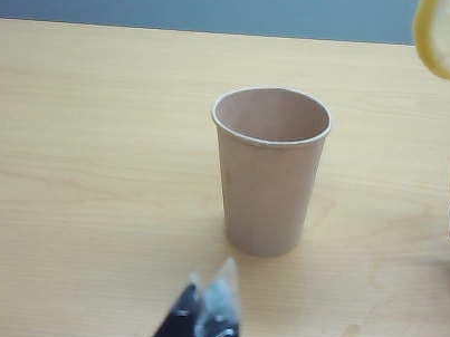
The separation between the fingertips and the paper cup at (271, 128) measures twenty-six centimetres.
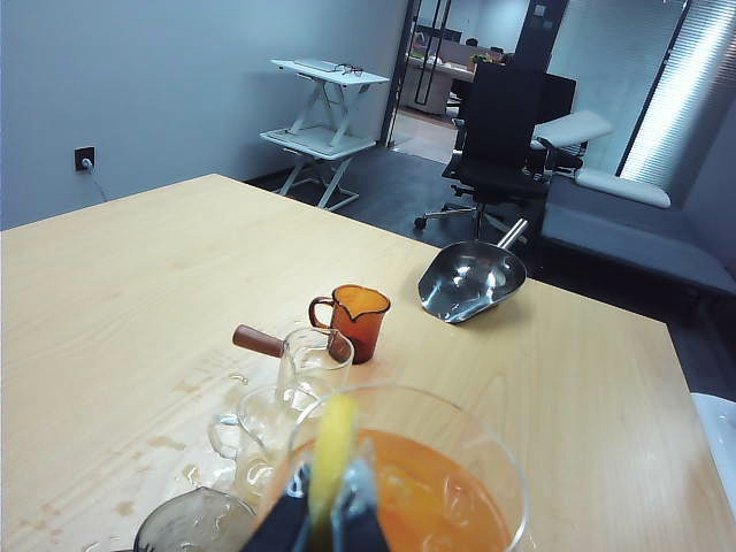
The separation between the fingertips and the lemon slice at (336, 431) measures one centimetre.
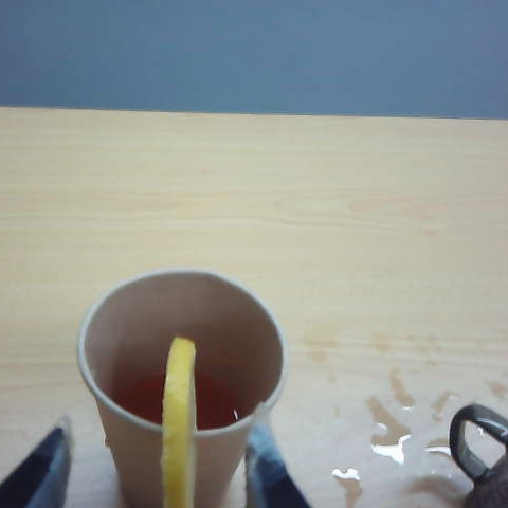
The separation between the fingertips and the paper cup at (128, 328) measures eleven centimetres.
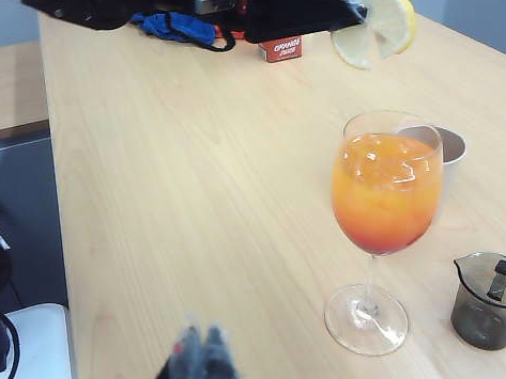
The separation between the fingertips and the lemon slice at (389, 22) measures twenty-eight centimetres.
